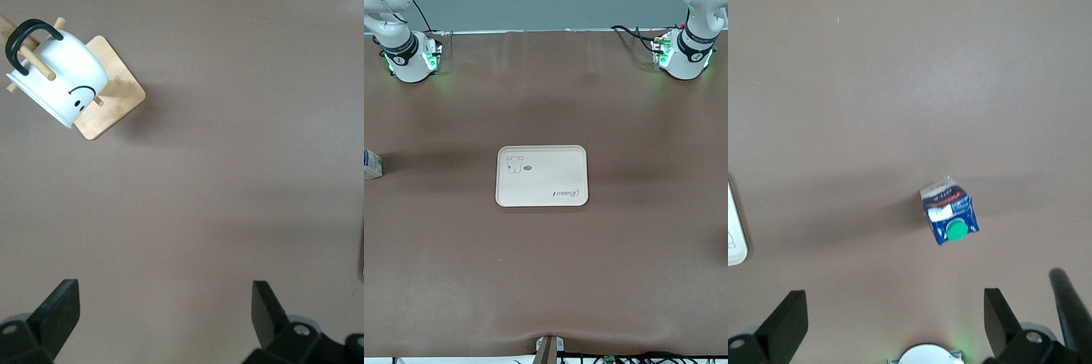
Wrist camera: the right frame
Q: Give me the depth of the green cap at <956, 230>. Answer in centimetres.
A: Looks like 45.6 centimetres.
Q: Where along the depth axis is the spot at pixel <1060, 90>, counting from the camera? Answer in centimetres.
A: Roughly 61.1 centimetres.
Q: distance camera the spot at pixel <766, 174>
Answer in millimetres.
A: Approximately 647 millimetres.
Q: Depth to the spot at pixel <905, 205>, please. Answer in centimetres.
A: 66.0 centimetres or so.
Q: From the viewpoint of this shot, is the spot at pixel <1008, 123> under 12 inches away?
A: no
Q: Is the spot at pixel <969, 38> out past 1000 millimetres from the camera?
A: no
